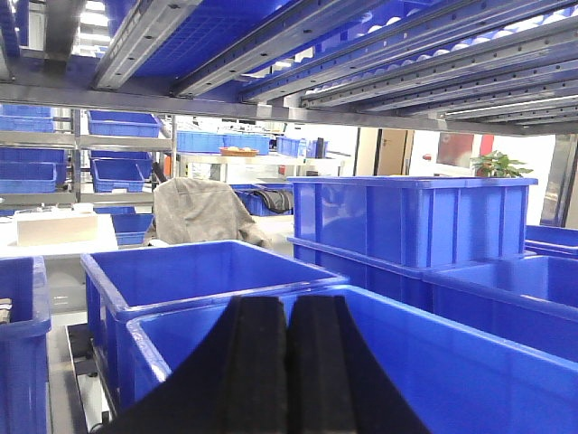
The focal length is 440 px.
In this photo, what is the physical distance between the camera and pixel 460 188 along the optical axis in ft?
2.640

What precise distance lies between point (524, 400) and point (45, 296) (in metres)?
0.542

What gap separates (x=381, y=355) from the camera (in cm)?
57.1

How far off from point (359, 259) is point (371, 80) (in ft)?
1.107

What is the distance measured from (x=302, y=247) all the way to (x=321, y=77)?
42.3cm

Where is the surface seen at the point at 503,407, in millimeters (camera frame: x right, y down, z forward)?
(211, 194, 419)

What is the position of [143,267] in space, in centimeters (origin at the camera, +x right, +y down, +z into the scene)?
(-27.5, 13.9, 91.3)

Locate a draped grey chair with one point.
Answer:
(199,213)

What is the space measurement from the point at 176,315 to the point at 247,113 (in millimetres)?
498

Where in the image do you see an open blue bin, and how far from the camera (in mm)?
(452,362), 469 mm

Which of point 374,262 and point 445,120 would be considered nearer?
point 374,262

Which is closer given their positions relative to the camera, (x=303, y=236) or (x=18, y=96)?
(x=18, y=96)

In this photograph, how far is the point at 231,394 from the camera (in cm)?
7.8

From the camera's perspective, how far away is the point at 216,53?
0.688m

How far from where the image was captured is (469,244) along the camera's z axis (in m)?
0.824

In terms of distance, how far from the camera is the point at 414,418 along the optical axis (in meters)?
0.075

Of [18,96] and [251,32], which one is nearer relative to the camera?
[251,32]

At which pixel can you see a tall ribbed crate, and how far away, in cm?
[411, 221], 77.3 cm

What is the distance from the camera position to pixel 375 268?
2.751 feet

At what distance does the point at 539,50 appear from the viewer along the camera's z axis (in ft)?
1.944
